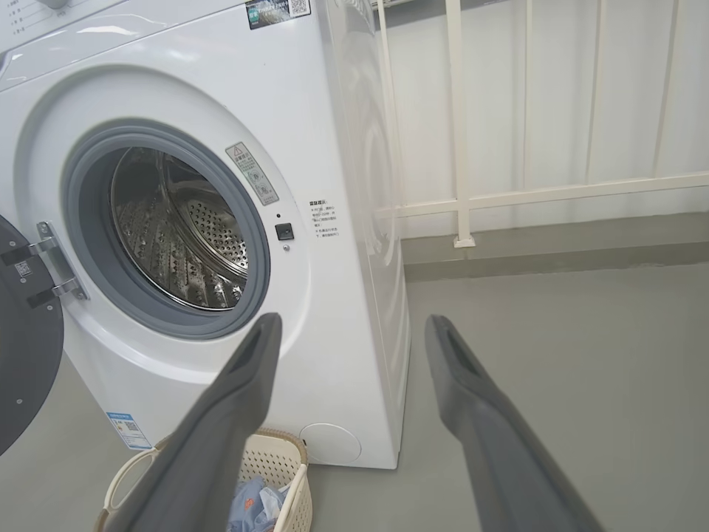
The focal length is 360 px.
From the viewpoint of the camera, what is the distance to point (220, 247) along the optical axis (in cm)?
91.9

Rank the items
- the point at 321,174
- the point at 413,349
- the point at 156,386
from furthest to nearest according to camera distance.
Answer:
1. the point at 413,349
2. the point at 156,386
3. the point at 321,174

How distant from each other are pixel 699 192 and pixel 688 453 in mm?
1113

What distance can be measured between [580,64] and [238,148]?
116.7 cm

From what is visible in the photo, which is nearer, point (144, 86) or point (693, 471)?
point (144, 86)

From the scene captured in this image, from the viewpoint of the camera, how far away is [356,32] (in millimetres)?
530

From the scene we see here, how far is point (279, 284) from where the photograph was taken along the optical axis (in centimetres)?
53.1

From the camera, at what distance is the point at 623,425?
0.656 m

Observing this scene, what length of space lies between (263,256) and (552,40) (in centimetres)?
116.1

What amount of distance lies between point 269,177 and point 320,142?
0.087m

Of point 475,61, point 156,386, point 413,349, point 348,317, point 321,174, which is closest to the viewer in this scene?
point 321,174

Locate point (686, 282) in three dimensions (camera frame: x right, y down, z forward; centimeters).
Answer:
(94.6, 4.7, 104.4)

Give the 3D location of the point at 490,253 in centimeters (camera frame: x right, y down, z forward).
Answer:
(47.7, -4.2, 131.3)

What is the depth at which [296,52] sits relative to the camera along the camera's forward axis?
15.30 inches

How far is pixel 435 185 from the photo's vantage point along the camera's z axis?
1.400 m

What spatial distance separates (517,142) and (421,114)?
0.339 meters

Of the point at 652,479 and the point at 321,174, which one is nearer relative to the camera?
the point at 321,174

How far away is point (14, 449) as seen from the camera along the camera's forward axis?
85.8 centimetres

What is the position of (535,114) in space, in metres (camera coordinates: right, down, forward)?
(0.581, -0.489, 1.227)

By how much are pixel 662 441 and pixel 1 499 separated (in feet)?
4.414

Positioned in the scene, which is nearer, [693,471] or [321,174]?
[321,174]

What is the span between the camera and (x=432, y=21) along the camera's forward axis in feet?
3.968

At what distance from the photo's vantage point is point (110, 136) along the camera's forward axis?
0.489m
